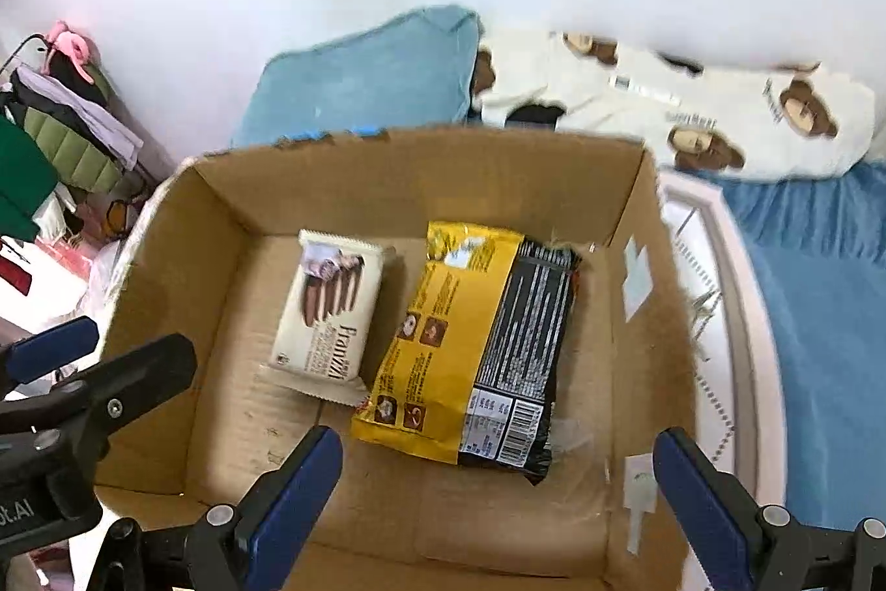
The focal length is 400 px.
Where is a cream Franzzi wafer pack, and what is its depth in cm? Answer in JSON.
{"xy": [327, 317], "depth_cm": 24.6}
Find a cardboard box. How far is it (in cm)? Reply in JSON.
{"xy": [417, 546], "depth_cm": 20.9}
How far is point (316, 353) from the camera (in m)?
0.237
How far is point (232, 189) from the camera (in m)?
0.252
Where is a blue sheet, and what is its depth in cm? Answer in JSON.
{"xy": [837, 252], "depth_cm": 60.1}
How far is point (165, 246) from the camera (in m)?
0.215
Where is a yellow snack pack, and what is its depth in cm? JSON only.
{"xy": [464, 385], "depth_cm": 21.6}
